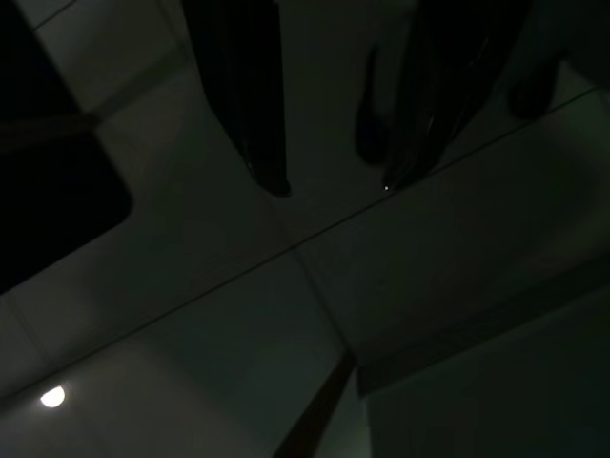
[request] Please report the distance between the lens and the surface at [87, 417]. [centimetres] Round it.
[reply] About 86 cm from the camera.
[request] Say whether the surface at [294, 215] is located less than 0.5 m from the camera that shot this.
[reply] Nope
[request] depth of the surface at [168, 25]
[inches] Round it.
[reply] The camera is 27 in from the surface at [168, 25].
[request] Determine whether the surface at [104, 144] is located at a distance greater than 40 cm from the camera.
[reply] Yep
